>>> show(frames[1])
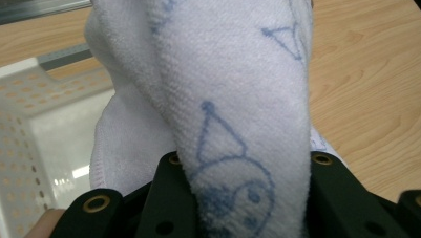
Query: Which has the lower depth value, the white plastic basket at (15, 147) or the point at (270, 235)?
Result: point at (270, 235)
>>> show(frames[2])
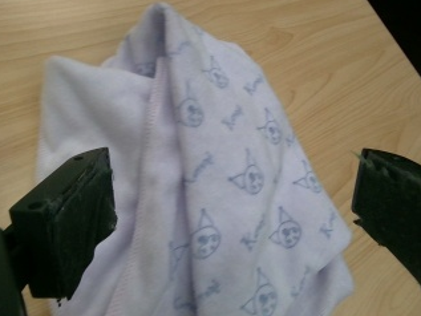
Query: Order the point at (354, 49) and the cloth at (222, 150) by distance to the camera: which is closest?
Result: cloth at (222, 150)
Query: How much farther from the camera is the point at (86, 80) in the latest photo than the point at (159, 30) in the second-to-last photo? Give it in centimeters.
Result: 12.5
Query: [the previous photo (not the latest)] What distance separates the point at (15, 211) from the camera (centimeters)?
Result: 20.1
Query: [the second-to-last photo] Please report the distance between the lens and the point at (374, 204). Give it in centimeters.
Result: 5.8
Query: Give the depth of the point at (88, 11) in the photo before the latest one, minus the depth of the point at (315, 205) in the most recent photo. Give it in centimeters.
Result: 12.2
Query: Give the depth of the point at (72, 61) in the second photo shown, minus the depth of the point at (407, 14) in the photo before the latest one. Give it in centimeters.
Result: -26.9
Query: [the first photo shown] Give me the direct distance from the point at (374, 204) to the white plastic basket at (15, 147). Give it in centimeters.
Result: 30.0
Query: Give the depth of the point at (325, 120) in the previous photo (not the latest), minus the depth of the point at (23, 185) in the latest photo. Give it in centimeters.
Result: 15.8
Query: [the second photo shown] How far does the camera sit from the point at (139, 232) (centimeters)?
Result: 17.7
